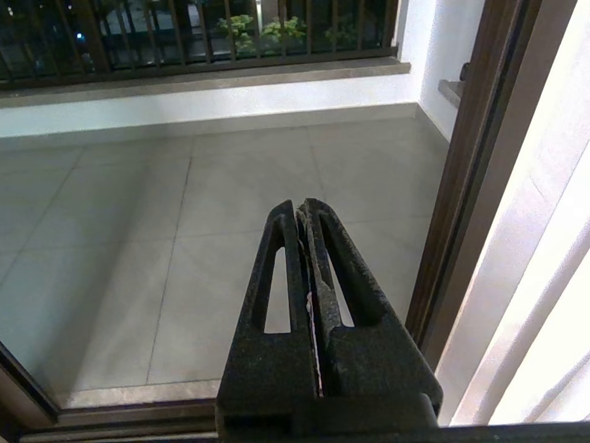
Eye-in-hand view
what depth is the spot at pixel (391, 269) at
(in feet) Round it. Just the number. 4
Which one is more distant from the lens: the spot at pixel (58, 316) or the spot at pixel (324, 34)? spot at pixel (324, 34)
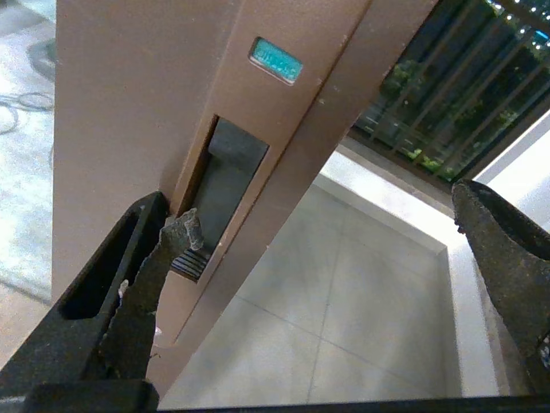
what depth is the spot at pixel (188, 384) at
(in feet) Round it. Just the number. 4
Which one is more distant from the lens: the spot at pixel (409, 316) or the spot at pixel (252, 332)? spot at pixel (409, 316)
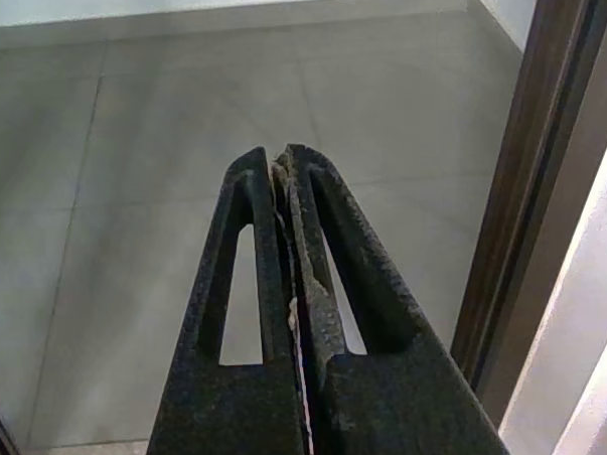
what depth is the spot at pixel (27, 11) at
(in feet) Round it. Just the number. 6
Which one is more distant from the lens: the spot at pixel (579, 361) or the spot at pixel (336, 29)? spot at pixel (336, 29)
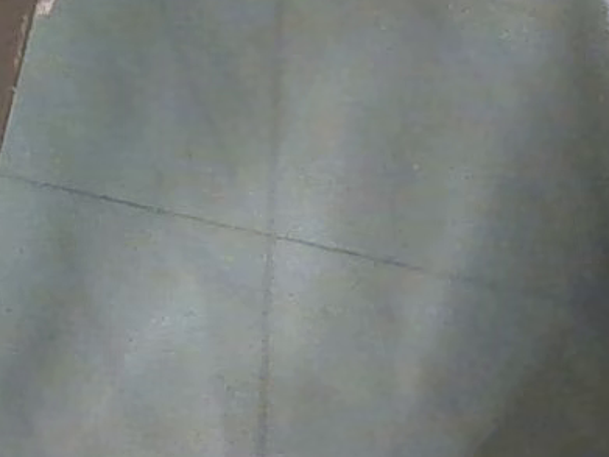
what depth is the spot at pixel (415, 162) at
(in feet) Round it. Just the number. 5
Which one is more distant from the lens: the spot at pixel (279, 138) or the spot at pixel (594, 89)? spot at pixel (594, 89)
